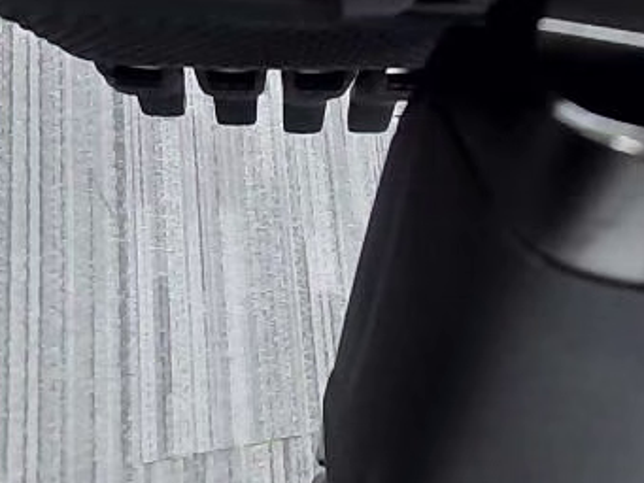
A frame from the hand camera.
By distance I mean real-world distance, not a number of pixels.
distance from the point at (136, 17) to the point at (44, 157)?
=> ~57.4 cm
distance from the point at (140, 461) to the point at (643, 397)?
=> ~60.0 cm
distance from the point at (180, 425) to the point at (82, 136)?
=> ~32.2 cm
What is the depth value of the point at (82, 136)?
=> ~58.0 cm
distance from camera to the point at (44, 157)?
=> ~56.2 cm
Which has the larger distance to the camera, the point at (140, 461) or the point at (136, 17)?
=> The point at (140, 461)
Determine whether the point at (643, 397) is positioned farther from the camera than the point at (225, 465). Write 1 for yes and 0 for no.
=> 0
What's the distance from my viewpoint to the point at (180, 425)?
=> ~59.2 cm
